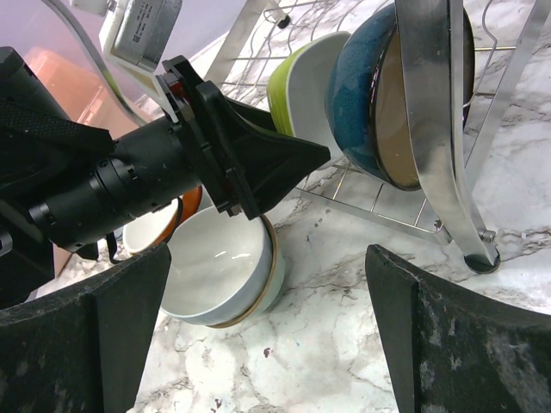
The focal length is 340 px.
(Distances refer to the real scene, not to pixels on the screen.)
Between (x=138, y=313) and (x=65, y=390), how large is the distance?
40 millimetres

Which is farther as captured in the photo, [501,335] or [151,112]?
[151,112]

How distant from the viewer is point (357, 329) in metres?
0.291

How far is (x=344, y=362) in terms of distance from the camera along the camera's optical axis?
287 millimetres

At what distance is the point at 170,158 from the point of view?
0.224m

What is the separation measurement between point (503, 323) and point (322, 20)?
0.514 metres

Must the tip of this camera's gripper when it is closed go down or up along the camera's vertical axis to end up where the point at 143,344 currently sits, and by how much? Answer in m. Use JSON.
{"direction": "down", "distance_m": 0.030}

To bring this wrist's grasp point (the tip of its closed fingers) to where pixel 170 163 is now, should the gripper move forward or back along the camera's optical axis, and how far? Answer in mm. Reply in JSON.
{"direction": "forward", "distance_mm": 76}

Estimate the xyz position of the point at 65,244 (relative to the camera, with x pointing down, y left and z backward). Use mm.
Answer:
(24, 139, -219)

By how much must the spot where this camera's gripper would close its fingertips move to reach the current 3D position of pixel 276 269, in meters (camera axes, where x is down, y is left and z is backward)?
(0.034, -0.005, -0.147)

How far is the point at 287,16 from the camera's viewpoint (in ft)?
1.733

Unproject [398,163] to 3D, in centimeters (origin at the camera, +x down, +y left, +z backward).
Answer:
(-2.9, -7.5, -21.1)

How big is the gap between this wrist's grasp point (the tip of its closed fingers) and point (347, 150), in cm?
10.4

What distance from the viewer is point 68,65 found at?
0.571 meters

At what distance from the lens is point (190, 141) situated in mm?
209

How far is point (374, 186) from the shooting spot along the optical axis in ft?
1.090

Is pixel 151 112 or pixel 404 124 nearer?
pixel 404 124

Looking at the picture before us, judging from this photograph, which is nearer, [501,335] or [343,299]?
[501,335]

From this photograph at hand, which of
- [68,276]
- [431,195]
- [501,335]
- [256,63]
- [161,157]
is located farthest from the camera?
[68,276]

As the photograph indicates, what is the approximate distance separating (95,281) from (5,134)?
4.87 inches

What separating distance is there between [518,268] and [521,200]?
2.06 inches

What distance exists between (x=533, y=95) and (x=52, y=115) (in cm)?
34.7

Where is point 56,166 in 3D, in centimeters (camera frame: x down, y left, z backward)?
(-2.4, 12.8, -19.2)

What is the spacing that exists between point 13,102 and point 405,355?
20.7 centimetres

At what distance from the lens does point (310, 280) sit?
0.337m

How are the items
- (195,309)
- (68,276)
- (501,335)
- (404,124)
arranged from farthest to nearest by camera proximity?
(68,276) → (195,309) → (404,124) → (501,335)

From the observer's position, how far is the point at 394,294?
0.364 feet
